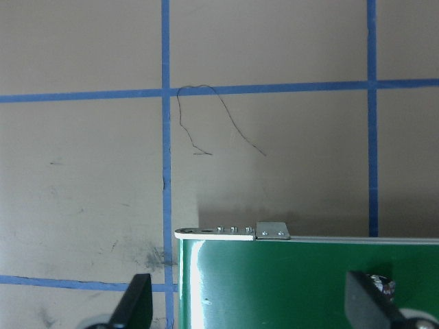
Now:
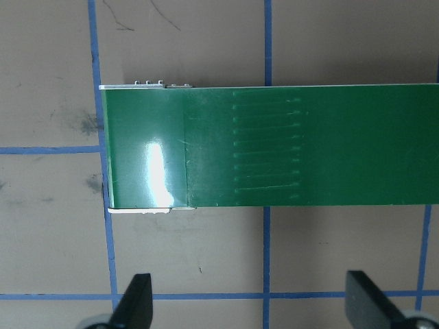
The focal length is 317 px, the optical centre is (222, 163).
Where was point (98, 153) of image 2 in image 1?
[163, 293]
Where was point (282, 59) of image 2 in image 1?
[391, 191]
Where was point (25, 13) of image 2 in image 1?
[94, 135]
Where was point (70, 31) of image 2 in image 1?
[141, 154]
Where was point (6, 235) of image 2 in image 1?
out of view
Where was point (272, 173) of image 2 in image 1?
out of view
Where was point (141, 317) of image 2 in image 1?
on the gripper
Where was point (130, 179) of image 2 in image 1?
out of view
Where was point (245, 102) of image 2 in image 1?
[358, 259]
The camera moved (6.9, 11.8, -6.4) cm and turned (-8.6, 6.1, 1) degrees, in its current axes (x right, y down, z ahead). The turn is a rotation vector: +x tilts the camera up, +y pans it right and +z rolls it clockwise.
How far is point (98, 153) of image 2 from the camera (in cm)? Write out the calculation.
In image 1: (163, 293)
Lens distortion: small
Corrected for the turn = (163, 293) rotated by (8.6, -6.1, -1) degrees = (133, 244)
Disparity in y = 244 - 153 = 91 px
Pixels from centre = 244 - 163 = 81 px
Depth = (focal length * move down - pixels from centre * move ahead) / disparity = (317 * 11.8 - 81 * (-6.4)) / 91 = (3740.6 - (-518.4)) / 91 = 4259 / 91 = 46.8 cm
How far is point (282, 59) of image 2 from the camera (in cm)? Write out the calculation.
In image 1: (391, 191)
Lens distortion: small
Corrected for the turn = (391, 191) rotated by (8.6, -6.1, -1) degrees = (350, 141)
Disparity in y = 141 - 59 = 82 px
Pixels from centre = 141 - 163 = -22 px
Depth = (focal length * move down - pixels from centre * move ahead) / disparity = (317 * 11.8 - (-22) * (-6.4)) / 82 = (3740.6 - 140.8) / 82 = 3599.8 / 82 = 43.9 cm
